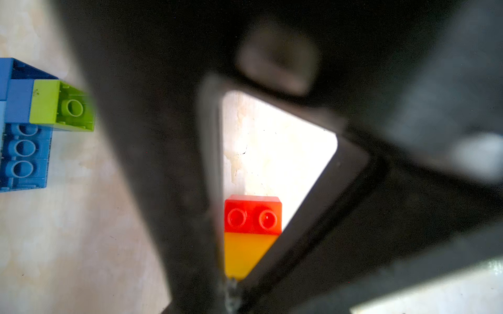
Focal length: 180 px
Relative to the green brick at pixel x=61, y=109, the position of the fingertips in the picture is lower.
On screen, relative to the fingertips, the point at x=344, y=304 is lower.
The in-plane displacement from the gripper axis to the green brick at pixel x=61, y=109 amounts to 5.8 in left and 2.1 in up.
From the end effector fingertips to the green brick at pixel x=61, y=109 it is 6.8 in.
